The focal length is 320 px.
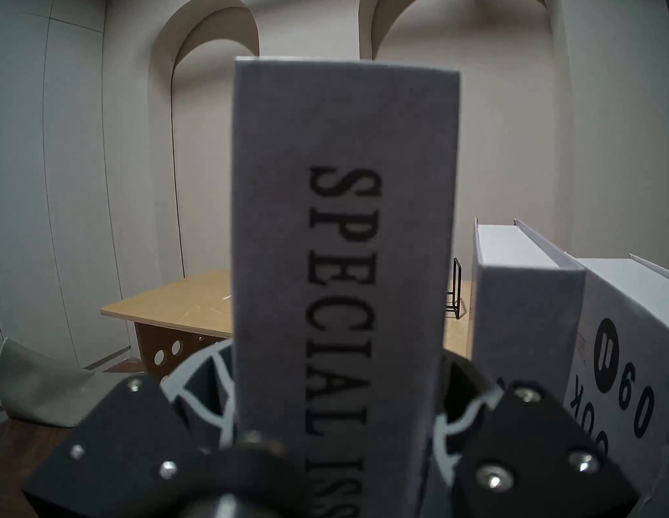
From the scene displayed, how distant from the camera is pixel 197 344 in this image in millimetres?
1211

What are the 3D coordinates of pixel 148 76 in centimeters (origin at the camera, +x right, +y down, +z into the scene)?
(-108.1, -104.8, 162.4)

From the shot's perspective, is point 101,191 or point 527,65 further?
point 101,191

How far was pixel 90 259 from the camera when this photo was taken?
1.814 metres

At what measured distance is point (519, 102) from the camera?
3.953 ft

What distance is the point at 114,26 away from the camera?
5.356ft

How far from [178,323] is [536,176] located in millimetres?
1436

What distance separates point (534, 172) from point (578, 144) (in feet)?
0.779

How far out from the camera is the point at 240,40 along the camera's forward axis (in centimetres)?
158.2

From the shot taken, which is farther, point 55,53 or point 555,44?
point 55,53

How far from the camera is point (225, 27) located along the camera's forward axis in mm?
1600

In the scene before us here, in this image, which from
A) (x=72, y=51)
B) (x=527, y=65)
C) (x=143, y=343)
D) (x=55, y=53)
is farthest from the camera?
(x=72, y=51)

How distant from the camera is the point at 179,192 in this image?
1934 millimetres

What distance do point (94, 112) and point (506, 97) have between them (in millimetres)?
2304

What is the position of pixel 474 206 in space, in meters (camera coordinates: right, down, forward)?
(0.614, -0.228, 1.359)

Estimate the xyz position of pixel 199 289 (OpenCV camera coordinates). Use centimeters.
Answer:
(-50.2, 11.8, 115.8)

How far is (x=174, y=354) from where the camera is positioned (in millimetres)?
1204

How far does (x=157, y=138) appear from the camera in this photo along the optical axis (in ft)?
5.782

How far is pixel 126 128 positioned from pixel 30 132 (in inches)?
21.43

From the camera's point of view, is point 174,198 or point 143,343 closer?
point 143,343

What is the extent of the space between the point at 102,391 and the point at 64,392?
0.204 metres

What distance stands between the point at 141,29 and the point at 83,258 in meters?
1.432

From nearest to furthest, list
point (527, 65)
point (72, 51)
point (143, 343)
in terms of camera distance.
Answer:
point (143, 343)
point (527, 65)
point (72, 51)
